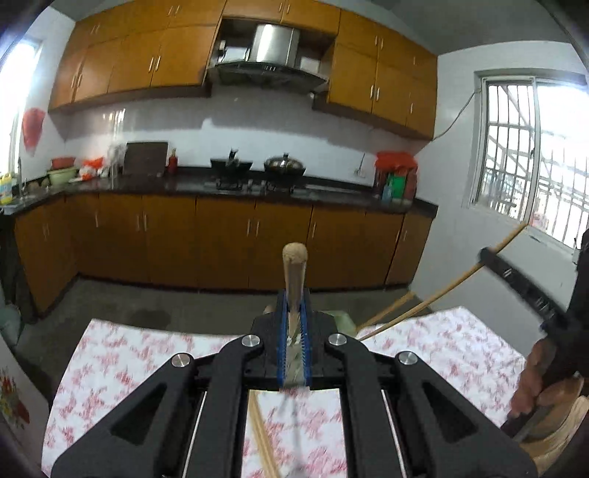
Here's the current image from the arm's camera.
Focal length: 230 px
Prompt: Distance from camera to point x=326, y=358: does it exceed 0.03 m?
(A) Yes
(B) No
Response: A

Prompt: For the log: distance between point x=472, y=143 and point x=326, y=358?
(A) 0.52 m
(B) 1.04 m
(C) 2.09 m
Response: C

Prompt: Measure how far point x=231, y=77 and point x=418, y=121 are from each other.
(A) 1.64 m
(B) 2.32 m
Response: A

Prompt: Let me know the depth of point x=458, y=216.
(A) 2.52 m
(B) 1.53 m
Response: B

Prompt: Range to point x=472, y=143?
(A) 1.31 m
(B) 0.63 m
Response: A

Prompt: How far away from the viewer does point x=162, y=291 sit?
(A) 0.88 m
(B) 1.48 m
Response: B

